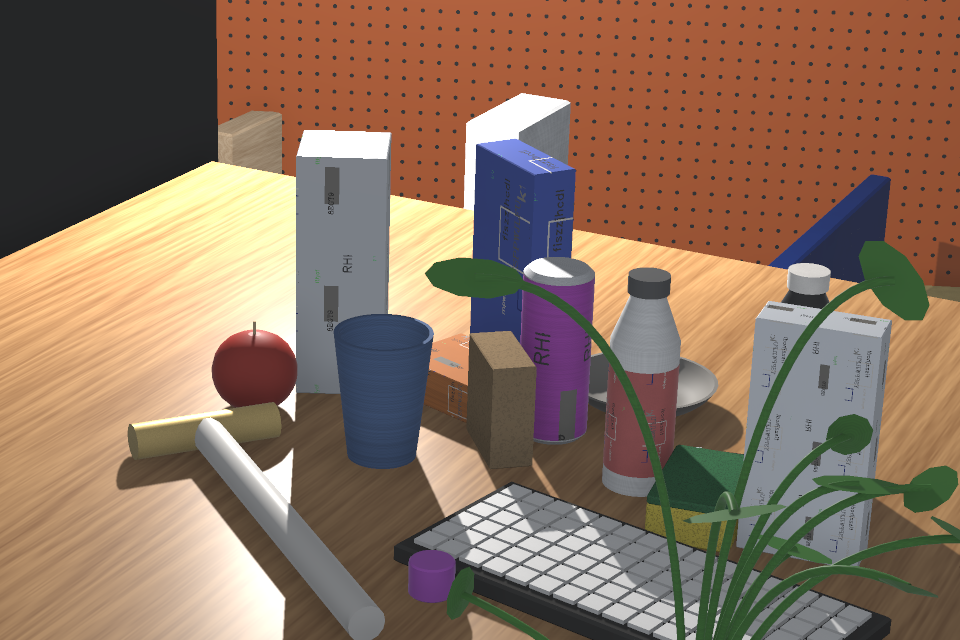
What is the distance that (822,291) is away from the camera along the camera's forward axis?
1.54 metres

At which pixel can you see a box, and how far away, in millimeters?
(805, 415), 1430 millimeters

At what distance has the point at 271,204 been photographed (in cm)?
213.5

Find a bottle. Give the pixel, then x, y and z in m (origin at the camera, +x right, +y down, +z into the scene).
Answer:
(651,378), at (0.120, 0.041, 1.517)

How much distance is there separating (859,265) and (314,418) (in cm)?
199.4

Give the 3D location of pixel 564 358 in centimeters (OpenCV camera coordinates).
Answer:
(6.2, 2.8, 159.9)

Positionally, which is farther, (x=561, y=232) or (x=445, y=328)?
(x=445, y=328)

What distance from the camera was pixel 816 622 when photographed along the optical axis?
53.27 inches

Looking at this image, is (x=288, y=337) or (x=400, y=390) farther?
(x=288, y=337)

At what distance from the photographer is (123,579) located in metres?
1.41

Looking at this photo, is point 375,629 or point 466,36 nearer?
point 375,629

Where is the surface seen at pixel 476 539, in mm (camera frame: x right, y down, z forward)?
(-2, 146, 1443)

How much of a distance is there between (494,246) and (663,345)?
25.9cm

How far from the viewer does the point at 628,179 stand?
12.758 feet

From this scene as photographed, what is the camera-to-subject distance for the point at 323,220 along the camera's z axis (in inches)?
64.98

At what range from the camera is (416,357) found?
1.55 meters

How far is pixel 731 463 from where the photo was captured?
1.53m

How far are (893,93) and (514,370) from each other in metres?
2.38

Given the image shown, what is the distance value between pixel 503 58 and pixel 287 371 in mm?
2242
